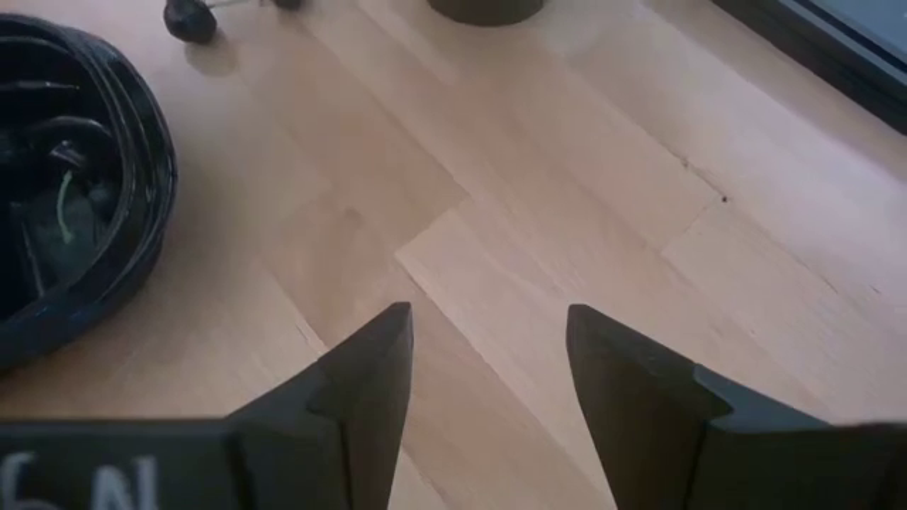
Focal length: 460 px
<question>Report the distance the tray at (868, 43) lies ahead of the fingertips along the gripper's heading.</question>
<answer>Around 17.1 centimetres forward.</answer>
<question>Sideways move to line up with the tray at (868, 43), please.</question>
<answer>Just about 20.8 centimetres right.</answer>
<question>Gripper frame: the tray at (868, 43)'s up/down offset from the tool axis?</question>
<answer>Just 7.6 centimetres up.</answer>
